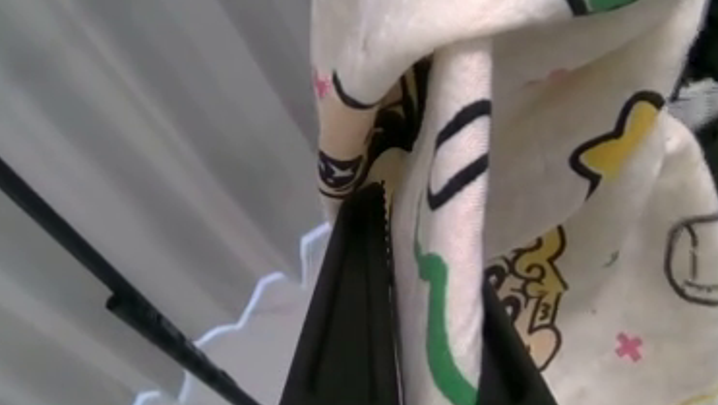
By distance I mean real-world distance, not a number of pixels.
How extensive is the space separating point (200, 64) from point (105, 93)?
198 mm

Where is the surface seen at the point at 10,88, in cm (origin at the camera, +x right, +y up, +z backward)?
(-60.4, 19.8, -107.2)

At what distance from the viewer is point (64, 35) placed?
3.585 feet

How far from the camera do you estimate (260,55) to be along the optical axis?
1349 mm

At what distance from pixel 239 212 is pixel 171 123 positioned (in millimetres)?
284

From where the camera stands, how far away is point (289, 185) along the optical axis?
1551 mm

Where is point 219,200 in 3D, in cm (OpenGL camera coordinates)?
(-31.8, 0.3, -142.9)

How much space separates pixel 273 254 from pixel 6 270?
61.3cm

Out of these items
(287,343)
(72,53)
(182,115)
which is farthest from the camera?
(287,343)

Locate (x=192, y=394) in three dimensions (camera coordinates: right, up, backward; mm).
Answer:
(-404, -467, -1497)

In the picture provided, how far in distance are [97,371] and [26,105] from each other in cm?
64.1

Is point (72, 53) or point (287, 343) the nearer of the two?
point (72, 53)

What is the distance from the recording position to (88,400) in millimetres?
1414

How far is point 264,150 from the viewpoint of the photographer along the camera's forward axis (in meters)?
1.461

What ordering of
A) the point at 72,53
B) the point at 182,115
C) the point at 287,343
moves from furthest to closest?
the point at 287,343 → the point at 182,115 → the point at 72,53

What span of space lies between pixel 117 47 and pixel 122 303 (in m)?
0.637

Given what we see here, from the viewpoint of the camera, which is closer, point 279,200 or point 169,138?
point 169,138

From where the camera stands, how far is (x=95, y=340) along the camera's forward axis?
1346 millimetres

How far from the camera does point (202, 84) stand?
4.242ft

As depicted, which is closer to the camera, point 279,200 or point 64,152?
point 64,152

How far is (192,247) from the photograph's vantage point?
4.752ft

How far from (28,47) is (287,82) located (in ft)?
1.767

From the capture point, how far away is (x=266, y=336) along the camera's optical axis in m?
1.539
